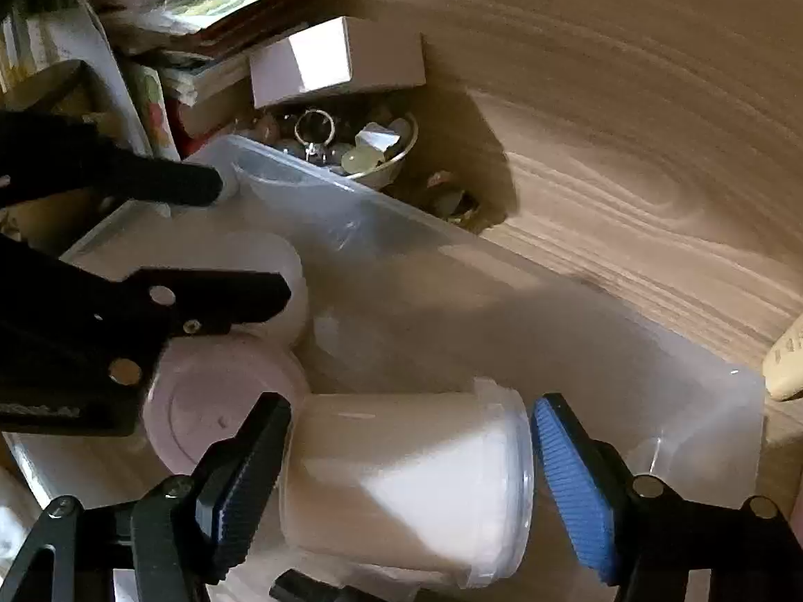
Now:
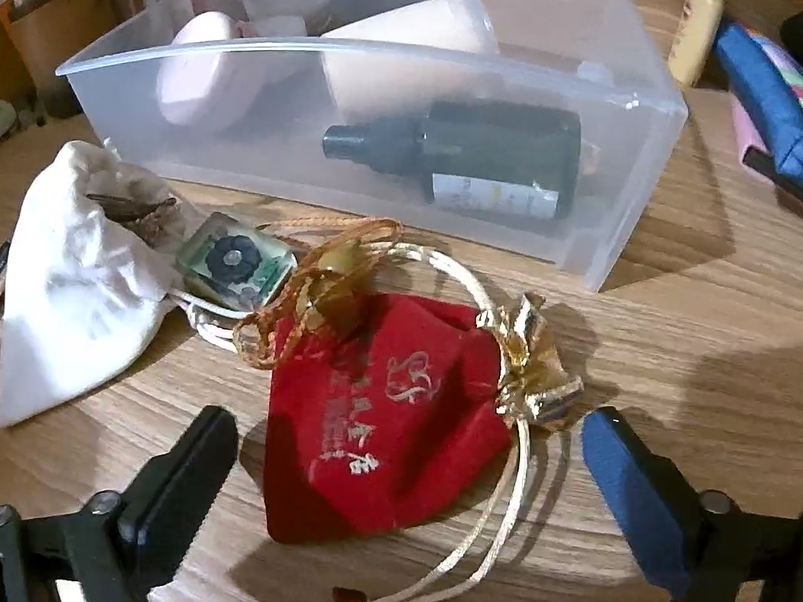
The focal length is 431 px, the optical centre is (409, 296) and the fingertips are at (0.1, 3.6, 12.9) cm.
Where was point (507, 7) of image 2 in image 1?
[578, 347]
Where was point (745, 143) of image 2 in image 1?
[800, 521]
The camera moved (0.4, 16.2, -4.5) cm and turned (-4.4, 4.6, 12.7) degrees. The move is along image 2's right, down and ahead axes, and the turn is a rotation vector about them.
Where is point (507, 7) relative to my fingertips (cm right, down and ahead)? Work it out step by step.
Match in image 1: (578, 347)
Lens distortion: too large to triangulate
Depth ≈ 20.1 cm
Right of the camera ≈ 5.6 cm
Down from the camera ≈ -16.5 cm
From the fingertips = (right, down, depth) - fingertips = (5.6, -16.5, 20.1) - (0.1, 3.6, 12.9) = (5.5, -20.1, 7.2) cm
Would the fingertips close on that exact spot? no
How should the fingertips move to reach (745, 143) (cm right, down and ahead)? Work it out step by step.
Match in image 1: (800, 521)
Lens distortion: too large to triangulate
Depth ≈ 18.9 cm
Right of the camera ≈ 20.5 cm
Down from the camera ≈ -9.3 cm
From the fingertips = (right, down, depth) - fingertips = (20.5, -9.3, 18.9) - (0.1, 3.6, 12.9) = (20.4, -12.9, 6.0) cm
Would the fingertips close on that exact spot? no
